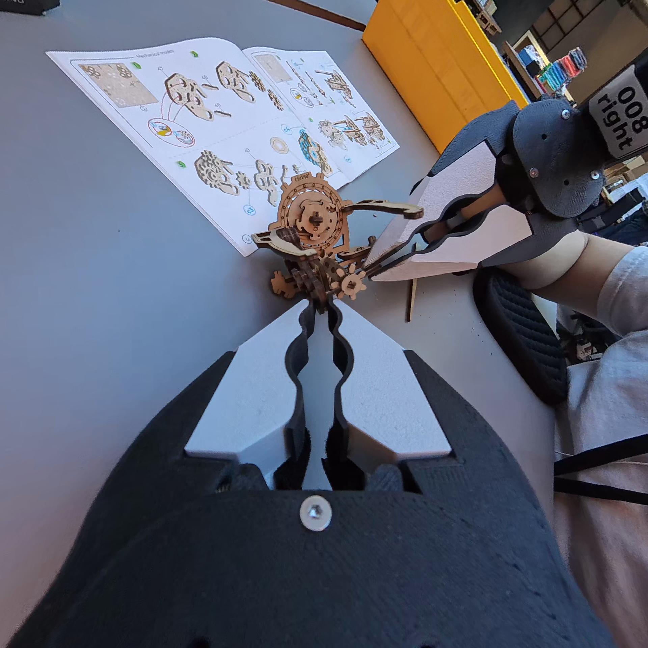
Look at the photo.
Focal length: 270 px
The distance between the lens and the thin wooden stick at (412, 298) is 25 cm.
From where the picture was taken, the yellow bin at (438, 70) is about 38 cm away.
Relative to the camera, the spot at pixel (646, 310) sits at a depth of 31 cm.
